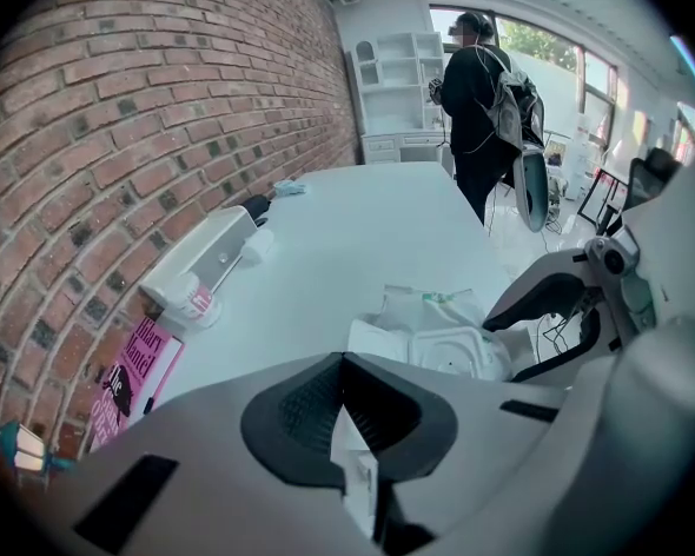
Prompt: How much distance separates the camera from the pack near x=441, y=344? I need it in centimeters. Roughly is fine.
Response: The depth is 15 centimeters.

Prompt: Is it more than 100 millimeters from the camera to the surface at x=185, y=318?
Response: yes

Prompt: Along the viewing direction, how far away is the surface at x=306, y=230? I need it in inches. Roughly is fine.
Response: Roughly 14 inches.

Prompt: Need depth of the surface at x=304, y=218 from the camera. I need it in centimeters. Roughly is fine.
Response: I'd estimate 40 centimeters.

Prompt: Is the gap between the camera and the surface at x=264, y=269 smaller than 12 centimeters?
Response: no

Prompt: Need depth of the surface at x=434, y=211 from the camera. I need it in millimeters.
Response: About 345 millimeters from the camera.

